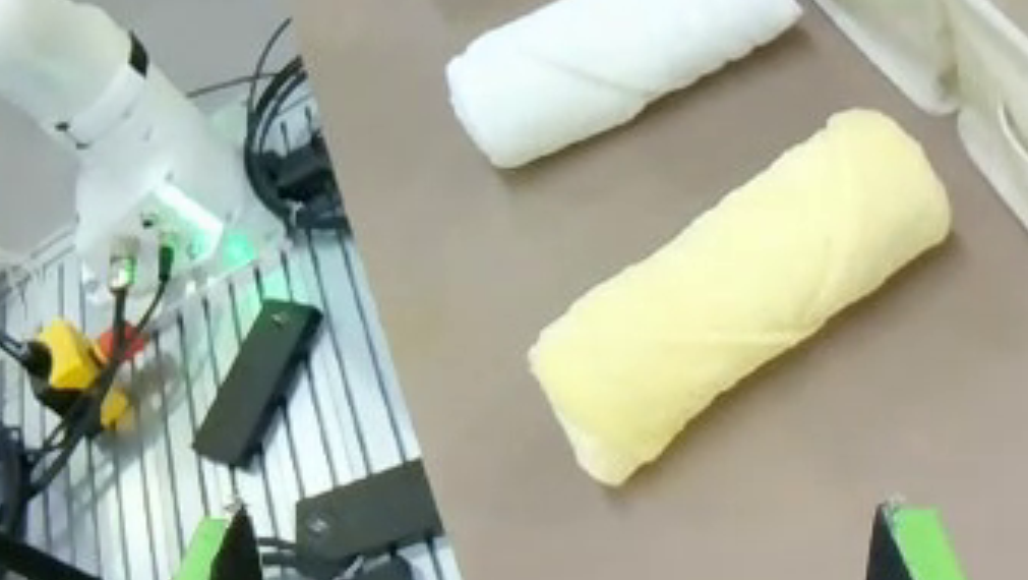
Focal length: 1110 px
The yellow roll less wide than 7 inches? yes
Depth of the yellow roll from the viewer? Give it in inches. approx. 20.3 inches
